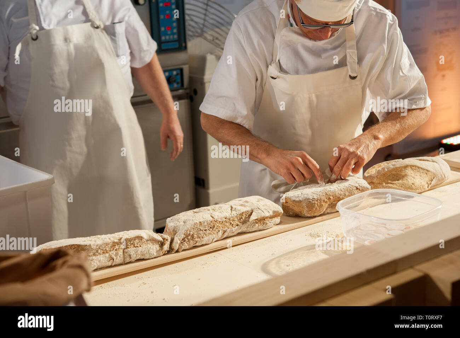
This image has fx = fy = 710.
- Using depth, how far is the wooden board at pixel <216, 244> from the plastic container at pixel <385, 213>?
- 37 cm
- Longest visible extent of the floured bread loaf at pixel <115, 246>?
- 27 cm
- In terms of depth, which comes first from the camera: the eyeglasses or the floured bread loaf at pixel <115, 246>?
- the floured bread loaf
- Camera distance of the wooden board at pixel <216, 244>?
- 152 cm
